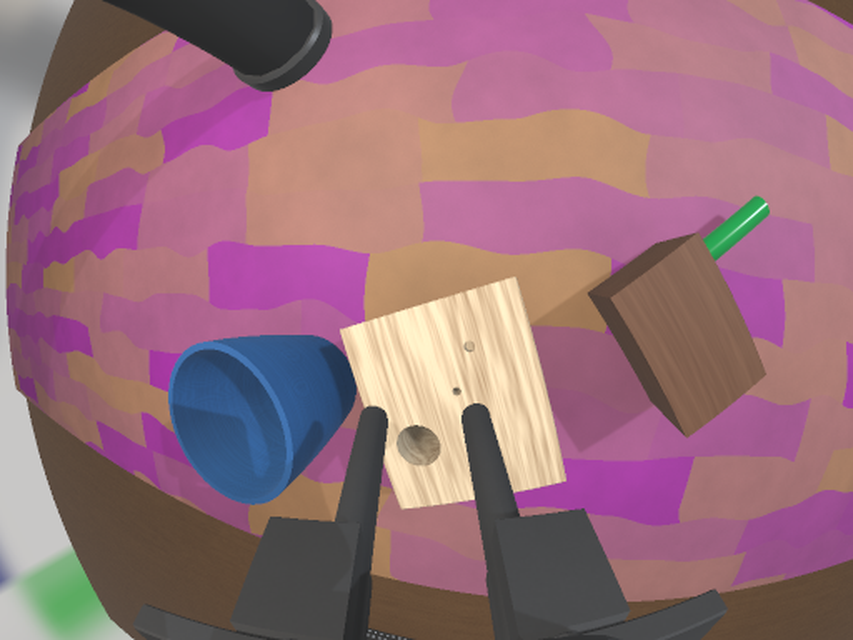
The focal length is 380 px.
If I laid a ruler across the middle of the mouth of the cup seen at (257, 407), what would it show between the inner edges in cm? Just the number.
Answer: 8.4
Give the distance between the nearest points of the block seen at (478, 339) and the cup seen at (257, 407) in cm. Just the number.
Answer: 2.4
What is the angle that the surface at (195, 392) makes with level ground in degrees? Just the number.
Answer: 86
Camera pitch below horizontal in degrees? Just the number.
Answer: 75
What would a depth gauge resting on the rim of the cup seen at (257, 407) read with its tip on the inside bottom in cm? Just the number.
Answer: 9.4
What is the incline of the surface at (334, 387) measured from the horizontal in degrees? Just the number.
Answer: 83
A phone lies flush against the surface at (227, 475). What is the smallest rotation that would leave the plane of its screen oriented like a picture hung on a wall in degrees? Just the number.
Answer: 3
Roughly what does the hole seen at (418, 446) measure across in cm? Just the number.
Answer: 2.3
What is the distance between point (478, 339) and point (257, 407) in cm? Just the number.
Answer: 17.3
